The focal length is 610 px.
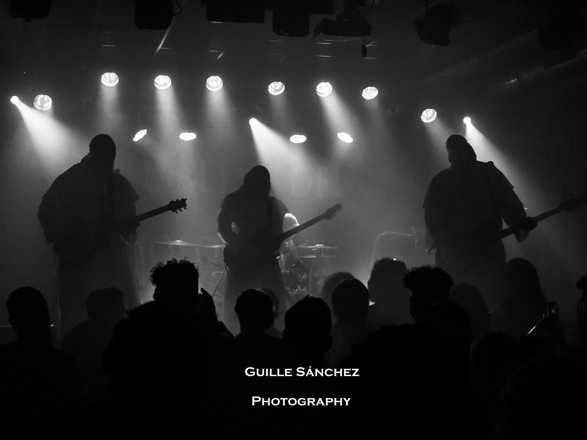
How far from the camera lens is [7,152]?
405 inches

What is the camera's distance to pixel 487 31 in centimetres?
883

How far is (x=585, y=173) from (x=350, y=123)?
4.68 meters

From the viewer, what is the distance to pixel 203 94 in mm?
11344

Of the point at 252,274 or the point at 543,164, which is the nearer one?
the point at 252,274

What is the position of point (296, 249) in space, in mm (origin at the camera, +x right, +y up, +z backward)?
(55, -472, -9750)

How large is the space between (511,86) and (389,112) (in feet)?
10.5

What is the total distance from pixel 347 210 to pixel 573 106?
5.51 m

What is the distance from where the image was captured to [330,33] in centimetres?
657

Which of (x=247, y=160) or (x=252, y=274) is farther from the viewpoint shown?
(x=247, y=160)

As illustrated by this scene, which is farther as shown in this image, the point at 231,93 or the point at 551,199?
the point at 231,93

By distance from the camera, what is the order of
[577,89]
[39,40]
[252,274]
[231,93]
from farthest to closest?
1. [231,93]
2. [39,40]
3. [577,89]
4. [252,274]

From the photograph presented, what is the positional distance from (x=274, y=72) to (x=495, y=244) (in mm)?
6646

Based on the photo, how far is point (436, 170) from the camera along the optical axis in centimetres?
1189

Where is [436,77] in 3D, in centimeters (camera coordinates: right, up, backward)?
(246, 245, -1053)

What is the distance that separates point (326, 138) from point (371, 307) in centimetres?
856

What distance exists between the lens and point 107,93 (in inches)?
427

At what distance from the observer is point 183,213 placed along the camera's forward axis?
12956 mm

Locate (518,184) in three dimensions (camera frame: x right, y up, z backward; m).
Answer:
(3.75, 0.60, -10.21)

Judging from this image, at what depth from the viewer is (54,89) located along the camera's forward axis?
10.4 meters

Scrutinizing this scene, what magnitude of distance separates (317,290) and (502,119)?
4.23m

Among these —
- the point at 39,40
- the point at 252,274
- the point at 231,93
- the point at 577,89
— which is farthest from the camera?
the point at 231,93

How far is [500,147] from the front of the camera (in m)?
10.6
